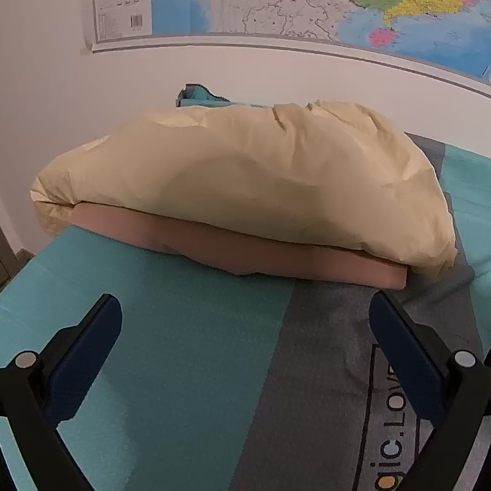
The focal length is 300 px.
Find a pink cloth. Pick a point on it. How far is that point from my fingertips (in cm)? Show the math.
Where the fingertips would meet: at (242, 286), depth: about 13.1 cm
Pink cloth: at (238, 253), depth: about 22.6 cm
Forward = object depth - fingertip depth = 22.6 - 13.1 = 9.5 cm
Right of the fingertips: about -0.3 cm
Down from the fingertips: about 0.0 cm
Straight-line distance = sqrt(forward^2 + right^2 + down^2) = sqrt(9.5^2 + (-0.3)^2 + 0.0^2) = 9.5 cm
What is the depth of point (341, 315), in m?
0.201
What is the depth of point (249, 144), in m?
0.251
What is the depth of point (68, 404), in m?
0.060
